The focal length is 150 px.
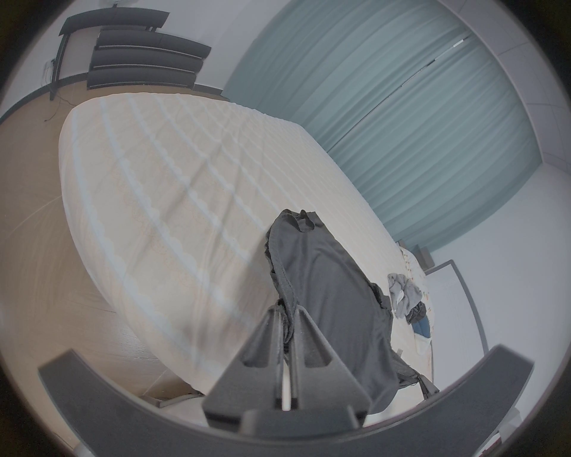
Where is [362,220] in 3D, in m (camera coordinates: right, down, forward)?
(0.431, -0.042, 0.807)

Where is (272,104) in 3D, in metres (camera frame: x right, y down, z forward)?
(-0.138, -1.385, 1.439)

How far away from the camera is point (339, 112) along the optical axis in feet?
4.003

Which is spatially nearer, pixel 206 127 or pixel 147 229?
pixel 147 229

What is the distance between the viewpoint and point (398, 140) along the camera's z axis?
1.112 m

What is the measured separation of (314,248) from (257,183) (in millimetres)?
209

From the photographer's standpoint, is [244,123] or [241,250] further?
[244,123]

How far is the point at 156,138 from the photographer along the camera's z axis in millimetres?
222

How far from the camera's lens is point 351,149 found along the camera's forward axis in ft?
4.422

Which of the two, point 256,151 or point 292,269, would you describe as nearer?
point 292,269

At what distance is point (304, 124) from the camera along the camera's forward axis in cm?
141.6

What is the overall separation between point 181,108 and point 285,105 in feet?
4.915

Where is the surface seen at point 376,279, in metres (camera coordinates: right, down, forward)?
(0.364, 0.203, 0.543)

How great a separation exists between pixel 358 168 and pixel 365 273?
4.162 feet

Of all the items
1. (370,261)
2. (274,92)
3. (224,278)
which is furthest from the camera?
(274,92)

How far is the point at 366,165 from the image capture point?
53.27 inches

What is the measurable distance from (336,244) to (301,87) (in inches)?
66.64

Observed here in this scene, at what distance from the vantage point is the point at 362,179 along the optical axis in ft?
4.706

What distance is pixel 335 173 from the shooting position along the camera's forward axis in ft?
3.307

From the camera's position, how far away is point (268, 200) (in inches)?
13.81

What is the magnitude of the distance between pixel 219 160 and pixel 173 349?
1.137ft

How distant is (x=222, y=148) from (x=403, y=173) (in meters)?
1.617

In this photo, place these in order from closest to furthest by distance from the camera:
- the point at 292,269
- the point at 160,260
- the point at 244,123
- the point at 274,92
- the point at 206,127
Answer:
the point at 160,260 → the point at 292,269 → the point at 206,127 → the point at 244,123 → the point at 274,92
